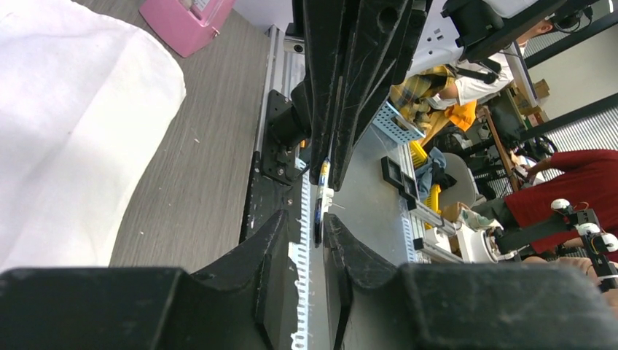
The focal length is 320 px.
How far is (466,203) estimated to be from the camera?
4.915 ft

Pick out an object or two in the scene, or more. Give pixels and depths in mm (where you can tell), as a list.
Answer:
- pink box (186,22): 467 mm
- brooch (318,211)

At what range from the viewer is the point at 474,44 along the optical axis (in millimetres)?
425

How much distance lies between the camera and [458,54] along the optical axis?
437mm

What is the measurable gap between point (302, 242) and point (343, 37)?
438 millimetres

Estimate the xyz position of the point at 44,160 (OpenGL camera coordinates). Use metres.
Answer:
(-0.258, 0.015, -0.304)

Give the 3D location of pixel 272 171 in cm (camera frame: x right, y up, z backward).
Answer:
(-6.2, 0.7, -54.1)

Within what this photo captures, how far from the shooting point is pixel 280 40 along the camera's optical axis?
734mm

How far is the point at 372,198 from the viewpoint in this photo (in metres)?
0.763

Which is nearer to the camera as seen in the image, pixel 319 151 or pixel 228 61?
pixel 319 151

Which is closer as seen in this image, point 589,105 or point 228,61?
point 228,61

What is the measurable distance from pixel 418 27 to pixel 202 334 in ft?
0.552

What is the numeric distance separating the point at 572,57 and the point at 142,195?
5.823 m

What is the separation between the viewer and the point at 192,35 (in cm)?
47.9

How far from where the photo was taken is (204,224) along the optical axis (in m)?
0.421

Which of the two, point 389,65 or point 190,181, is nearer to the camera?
point 389,65

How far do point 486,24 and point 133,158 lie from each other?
1.586 ft

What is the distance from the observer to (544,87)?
453.4 cm
